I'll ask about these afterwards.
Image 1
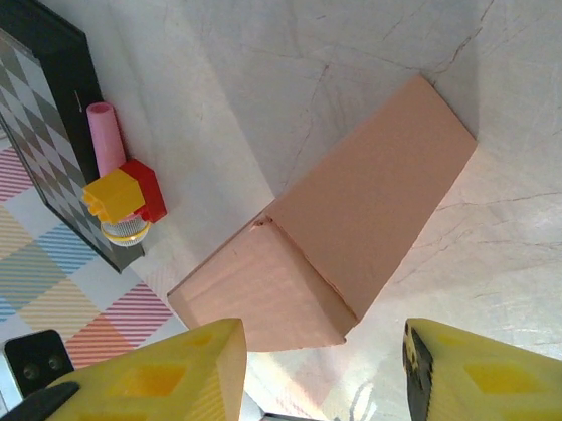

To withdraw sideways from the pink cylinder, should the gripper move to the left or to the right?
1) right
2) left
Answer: 1
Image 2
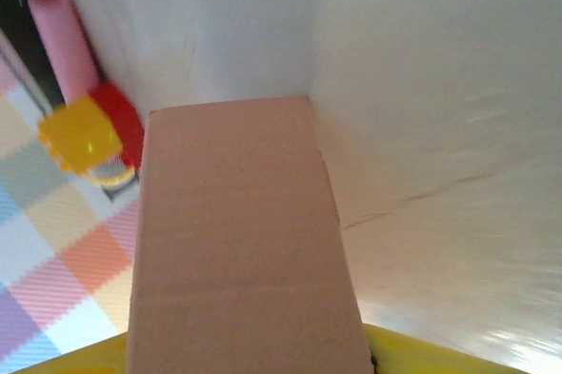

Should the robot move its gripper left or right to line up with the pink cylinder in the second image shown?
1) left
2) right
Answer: 1
